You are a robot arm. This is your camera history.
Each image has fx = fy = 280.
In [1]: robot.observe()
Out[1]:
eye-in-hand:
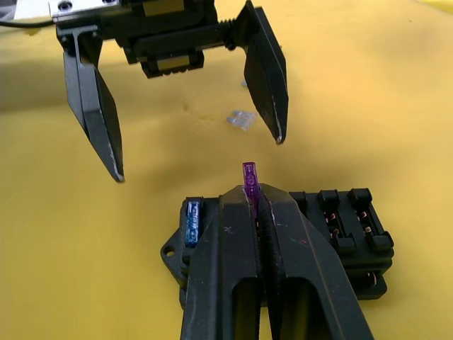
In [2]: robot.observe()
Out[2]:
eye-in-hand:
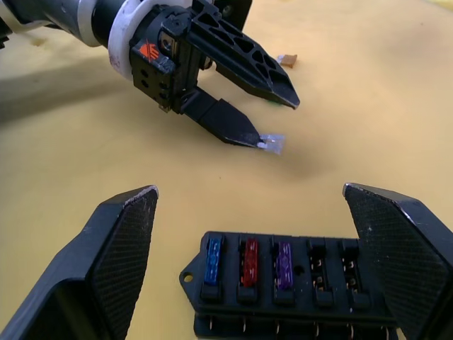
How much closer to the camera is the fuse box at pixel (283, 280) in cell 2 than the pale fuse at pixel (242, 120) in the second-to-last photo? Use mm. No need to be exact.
77
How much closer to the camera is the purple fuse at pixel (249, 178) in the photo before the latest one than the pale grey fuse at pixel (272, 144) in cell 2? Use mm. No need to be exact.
99
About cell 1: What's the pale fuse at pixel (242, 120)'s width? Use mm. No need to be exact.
16
